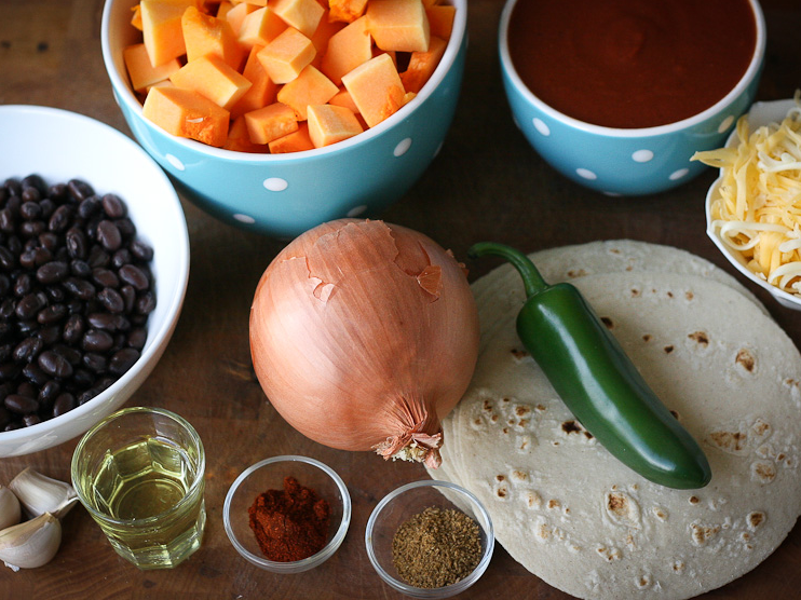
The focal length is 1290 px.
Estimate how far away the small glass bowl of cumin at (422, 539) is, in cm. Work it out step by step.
Opposite edges: (364, 539), (495, 539)
True span ≈ 5.4 cm
Span in pixels = 495 − 364 = 131 px
Distance = focal length × true span ÷ span in pixels = 1290 × 5.4 ÷ 131 = 53.2 cm
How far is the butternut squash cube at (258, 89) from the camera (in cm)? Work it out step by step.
Opposite edges: (257, 45), (233, 119)
True span ≈ 3.3 cm
Span in pixels = √((257 − 233)² + (119 − 45)²) = 78 px
Distance = focal length × true span ÷ span in pixels = 1290 × 3.3 ÷ 78 = 54.6 cm
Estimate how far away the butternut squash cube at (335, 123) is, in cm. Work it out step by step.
Opposite edges: (307, 127), (362, 127)
True span ≈ 2.3 cm
Span in pixels = 362 − 307 = 55 px
Distance = focal length × true span ÷ span in pixels = 1290 × 2.3 ÷ 55 = 53.9 cm
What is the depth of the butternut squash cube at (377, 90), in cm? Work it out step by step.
Opposite edges: (362, 63), (392, 115)
True span ≈ 2.5 cm
Span in pixels = √((392 − 362)² + (115 − 63)²) = 60 px
Distance = focal length × true span ÷ span in pixels = 1290 × 2.5 ÷ 60 = 53.8 cm
